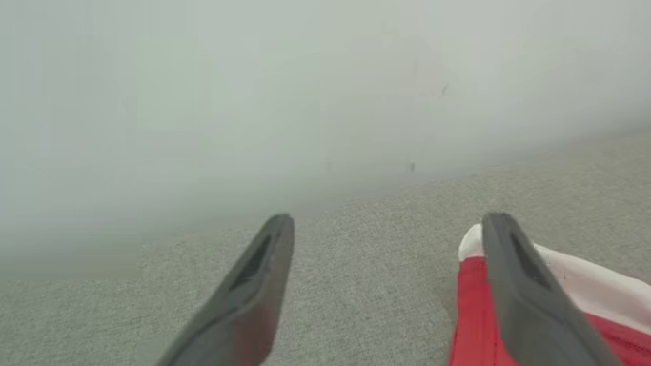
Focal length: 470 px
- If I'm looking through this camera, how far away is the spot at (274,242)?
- 10.2 cm.
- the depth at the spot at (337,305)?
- 25.3 cm.
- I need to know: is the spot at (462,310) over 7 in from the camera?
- Yes.
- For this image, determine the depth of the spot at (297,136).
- 44.4 cm.
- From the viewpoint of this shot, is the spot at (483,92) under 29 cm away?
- No.
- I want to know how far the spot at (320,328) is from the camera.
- 24.0 cm.
